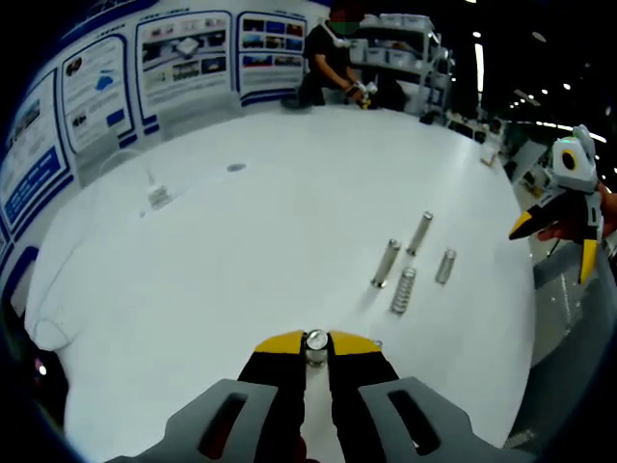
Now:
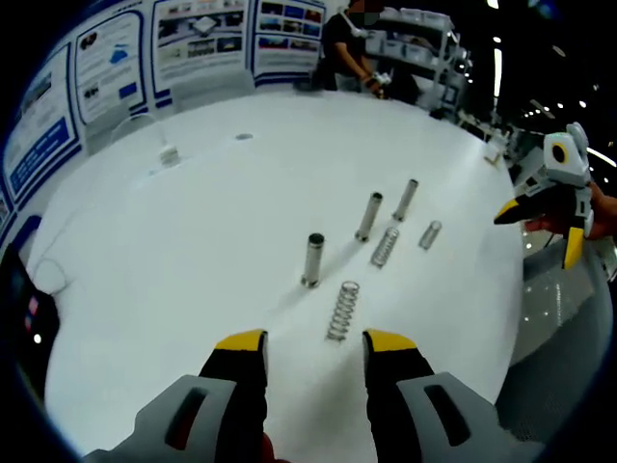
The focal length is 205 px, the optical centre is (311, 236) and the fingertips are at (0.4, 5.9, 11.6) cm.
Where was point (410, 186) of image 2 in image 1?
[423, 221]
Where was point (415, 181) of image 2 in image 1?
[428, 214]
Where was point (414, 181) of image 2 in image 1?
[427, 214]
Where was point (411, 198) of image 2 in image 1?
[425, 231]
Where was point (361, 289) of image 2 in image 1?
[383, 340]
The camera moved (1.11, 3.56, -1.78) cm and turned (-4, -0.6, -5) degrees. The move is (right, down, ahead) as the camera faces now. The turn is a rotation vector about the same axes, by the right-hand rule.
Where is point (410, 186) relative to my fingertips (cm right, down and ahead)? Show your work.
In image 1: (423, 221)
Lens distortion: too large to triangulate
Depth ~ 21.1 cm
Right of the camera ~ 11.3 cm
Down from the camera ~ -5.7 cm
Offset = (right, down, depth) - fingertips = (11.3, -5.7, 21.1) - (0.4, 5.9, 11.6) = (10.9, -11.6, 9.5) cm
Would the fingertips close on that exact spot? no
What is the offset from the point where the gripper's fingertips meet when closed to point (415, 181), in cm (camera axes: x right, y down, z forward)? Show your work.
In image 1: (428, 214)
Lens distortion: too large to triangulate
Depth ~ 20.9 cm
Right of the camera ~ 11.9 cm
Down from the camera ~ -6.3 cm
Offset = (right, down, depth) - fingertips = (11.9, -6.3, 20.9) - (0.4, 5.9, 11.6) = (11.5, -12.2, 9.3) cm
Would the fingertips close on that exact spot? no
